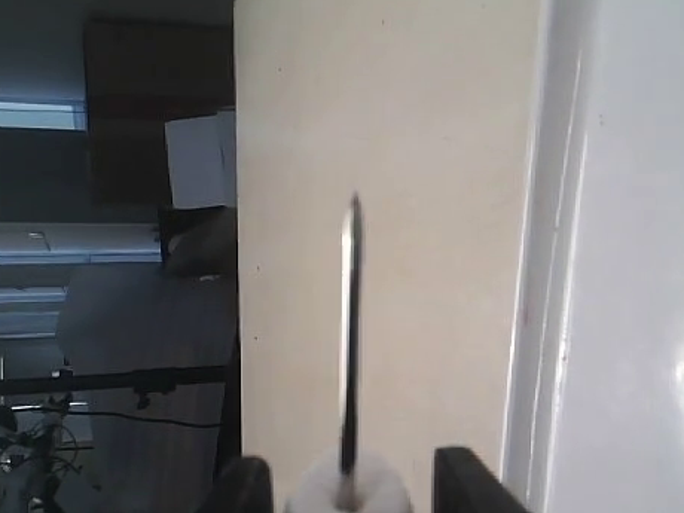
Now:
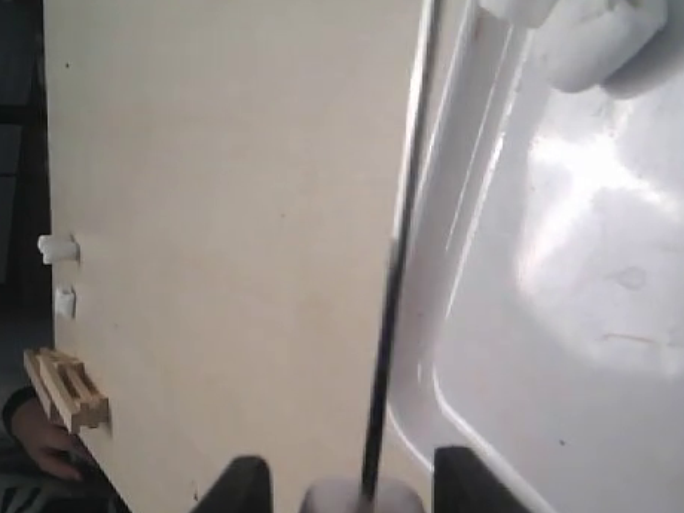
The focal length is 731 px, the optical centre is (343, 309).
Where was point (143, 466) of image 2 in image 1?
out of view
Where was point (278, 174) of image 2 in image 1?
[409, 425]
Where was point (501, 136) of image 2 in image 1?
[559, 393]
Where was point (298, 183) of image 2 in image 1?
[423, 432]
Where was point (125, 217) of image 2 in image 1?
[298, 464]
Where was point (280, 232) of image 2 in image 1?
[413, 474]
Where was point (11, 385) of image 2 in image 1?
out of view
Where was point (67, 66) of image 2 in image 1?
[255, 338]
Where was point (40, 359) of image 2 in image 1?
out of view
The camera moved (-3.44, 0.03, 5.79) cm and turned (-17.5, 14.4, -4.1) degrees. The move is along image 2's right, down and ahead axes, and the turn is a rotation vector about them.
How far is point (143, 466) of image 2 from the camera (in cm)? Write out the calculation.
In image 1: out of view, so can't triangulate
Depth ~ 52.3 cm
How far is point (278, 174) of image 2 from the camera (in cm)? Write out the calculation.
In image 1: (409, 425)
Lens distortion: small
Corrected for the turn = (409, 425) rotated by (17.5, -14.4, 4.1) degrees = (222, 197)
Shift in x = 222 - 278 = -56 px
Pixels from centre = 222 - 343 = -121 px
Depth = (focal length * move right - pixels from centre * move ahead) / shift = (731 * (-3.44) - (-121) * 5.79) / (-56) = (-2514.64 - (-700.59)) / (-56) = -1814.05 / (-56) = 32.4 cm
